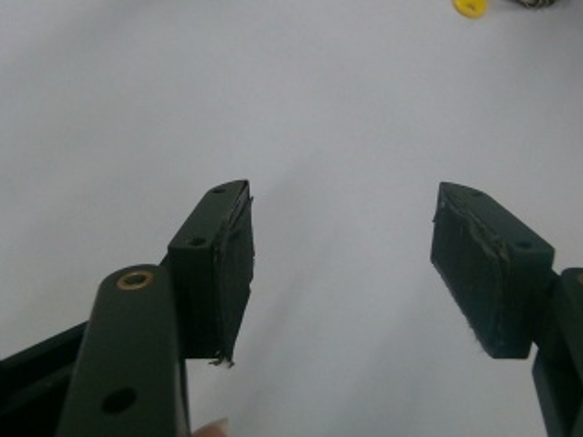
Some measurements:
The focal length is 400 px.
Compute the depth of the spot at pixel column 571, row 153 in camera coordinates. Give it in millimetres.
214
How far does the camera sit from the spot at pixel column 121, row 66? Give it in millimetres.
201
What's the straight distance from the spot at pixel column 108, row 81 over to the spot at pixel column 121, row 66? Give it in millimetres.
10
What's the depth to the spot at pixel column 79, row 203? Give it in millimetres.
175
